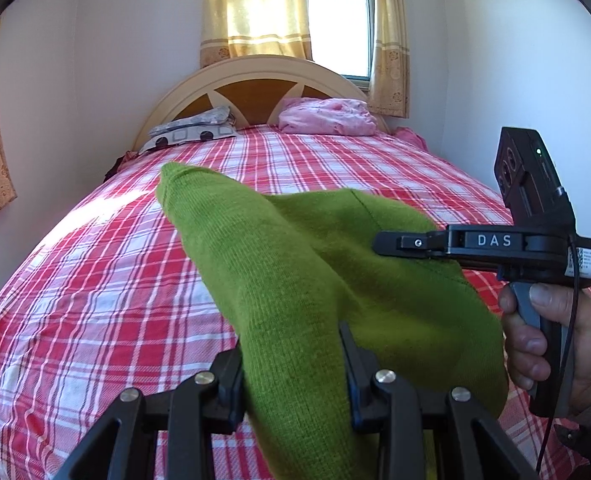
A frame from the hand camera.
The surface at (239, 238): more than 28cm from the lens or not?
No.
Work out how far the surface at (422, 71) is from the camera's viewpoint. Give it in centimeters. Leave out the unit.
162.4
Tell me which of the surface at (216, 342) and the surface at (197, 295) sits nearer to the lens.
surface at (216, 342)
